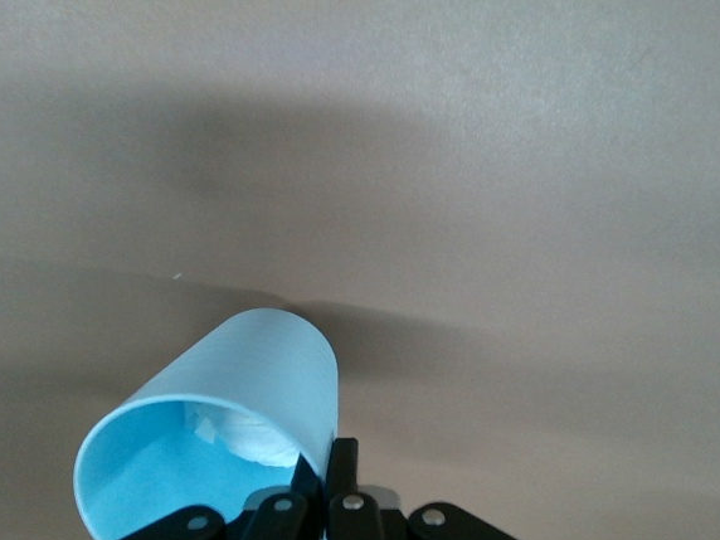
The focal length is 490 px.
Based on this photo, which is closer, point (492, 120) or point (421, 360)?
point (492, 120)

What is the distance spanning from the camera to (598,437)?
23.6 cm

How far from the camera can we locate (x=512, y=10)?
18.0cm

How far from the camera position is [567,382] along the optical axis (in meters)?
0.23

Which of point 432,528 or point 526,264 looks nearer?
point 432,528

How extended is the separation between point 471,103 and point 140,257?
154mm

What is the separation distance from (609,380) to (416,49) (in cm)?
17.1

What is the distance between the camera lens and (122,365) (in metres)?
0.23

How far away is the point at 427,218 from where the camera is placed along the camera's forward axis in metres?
0.20

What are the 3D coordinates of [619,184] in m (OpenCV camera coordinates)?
(0.106, -0.035, 0.198)

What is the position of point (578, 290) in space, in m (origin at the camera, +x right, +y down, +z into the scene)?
(0.096, 0.009, 0.213)

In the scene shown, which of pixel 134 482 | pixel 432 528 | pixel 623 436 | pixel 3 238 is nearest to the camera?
pixel 432 528

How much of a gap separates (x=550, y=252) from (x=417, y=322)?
0.214ft

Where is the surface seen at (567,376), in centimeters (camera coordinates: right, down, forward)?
(9.7, 5.0, 22.6)

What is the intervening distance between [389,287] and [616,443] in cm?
14.0

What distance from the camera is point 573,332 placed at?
0.22m

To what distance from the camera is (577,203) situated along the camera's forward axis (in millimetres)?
201

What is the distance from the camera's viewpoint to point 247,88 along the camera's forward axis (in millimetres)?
192

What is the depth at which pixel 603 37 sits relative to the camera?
18.1 centimetres

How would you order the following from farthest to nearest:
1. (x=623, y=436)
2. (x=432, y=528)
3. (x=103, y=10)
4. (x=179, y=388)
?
(x=623, y=436), (x=103, y=10), (x=179, y=388), (x=432, y=528)

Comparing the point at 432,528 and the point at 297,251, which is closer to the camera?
the point at 432,528

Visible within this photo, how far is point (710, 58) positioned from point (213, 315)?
226 mm

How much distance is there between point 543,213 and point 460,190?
36mm
